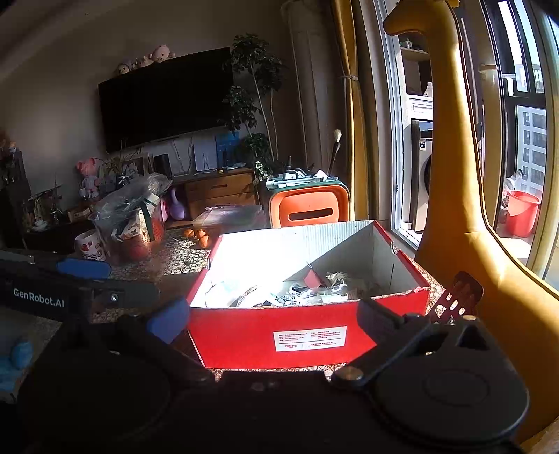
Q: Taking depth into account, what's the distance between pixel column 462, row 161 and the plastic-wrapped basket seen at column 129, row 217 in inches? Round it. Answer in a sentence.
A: The segment joining pixel column 462, row 161 and the plastic-wrapped basket seen at column 129, row 217 has a length of 34 inches.
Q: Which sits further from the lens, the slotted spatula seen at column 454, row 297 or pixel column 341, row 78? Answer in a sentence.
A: Of the pair pixel column 341, row 78 and the slotted spatula seen at column 454, row 297, the one farther out is pixel column 341, row 78.
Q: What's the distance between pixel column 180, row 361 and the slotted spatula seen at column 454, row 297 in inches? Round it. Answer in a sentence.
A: The distance separating pixel column 180, row 361 and the slotted spatula seen at column 454, row 297 is roughly 13 inches.
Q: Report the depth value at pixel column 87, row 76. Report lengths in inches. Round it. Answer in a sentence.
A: The distance between the lens and pixel column 87, row 76 is 62 inches.
